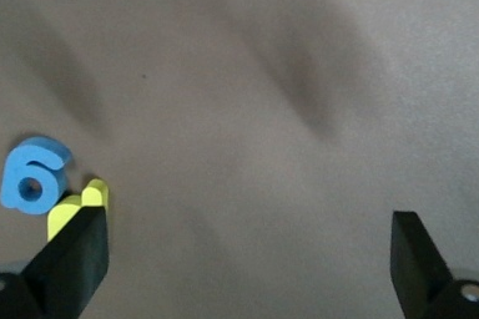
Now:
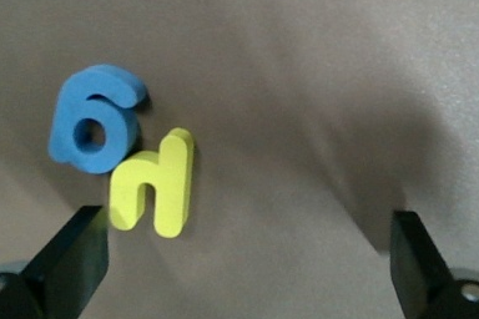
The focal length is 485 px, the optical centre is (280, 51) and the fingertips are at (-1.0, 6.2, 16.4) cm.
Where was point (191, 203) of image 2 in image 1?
[109, 229]
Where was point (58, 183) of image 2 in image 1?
[9, 221]
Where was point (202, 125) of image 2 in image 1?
[113, 177]
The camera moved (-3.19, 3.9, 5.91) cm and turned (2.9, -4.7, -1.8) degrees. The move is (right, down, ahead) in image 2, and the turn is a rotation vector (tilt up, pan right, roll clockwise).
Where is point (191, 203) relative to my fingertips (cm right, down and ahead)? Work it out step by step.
Match in image 1: (109, 229)
Lens distortion: small
Corrected for the turn = (109, 229) rotated by (-2.9, 4.7, 1.8) degrees = (144, 248)
Disparity in x = 144 - 191 = -47 px
Pixels from centre = 144 - 280 = -136 px
Depth = (focal length * move right - pixels from centre * move ahead) / disparity = (485 * (-3.19) - (-136) * 5.91) / (-47) = (-1547.15 - (-803.76)) / (-47) = -743.39 / (-47) = 15.8 cm
Right of the camera = (x - centre x) * depth / focal length = (191 - 280) * 15.8 / 485 = -2.9 cm
Down from the camera = (y - centre y) * depth / focal length = (203 - 51) * 15.8 / 485 = 5.0 cm
Offset = (right, down, depth) - fingertips = (-2.9, 5.0, 15.8) - (-1.0, 6.2, 16.4) = (-1.9, -1.2, -0.6) cm
Between the fingers? maybe
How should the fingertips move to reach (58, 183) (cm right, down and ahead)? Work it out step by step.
Match in image 1: (9, 221)
Lens distortion: small
Corrected for the turn = (9, 221) rotated by (-2.9, 4.7, 1.8) degrees = (49, 233)
Disparity in y = 233 - 183 = 50 px
Pixels from centre = 233 - 51 = 182 px
Depth = (focal length * move down - pixels from centre * move ahead) / disparity = (485 * 3.9 - 182 * 5.91) / 50 = (1891.5 - 1075.62) / 50 = 815.88 / 50 = 16.3 cm
Right of the camera = (x - centre x) * depth / focal length = (58 - 280) * 16.3 / 485 = -7.5 cm
Down from the camera = (y - centre y) * depth / focal length = (183 - 51) * 16.3 / 485 = 4.4 cm
Offset = (right, down, depth) - fingertips = (-7.5, 4.4, 16.3) - (-1.0, 6.2, 16.4) = (-6.5, -1.8, -0.1) cm
Between the fingers? no
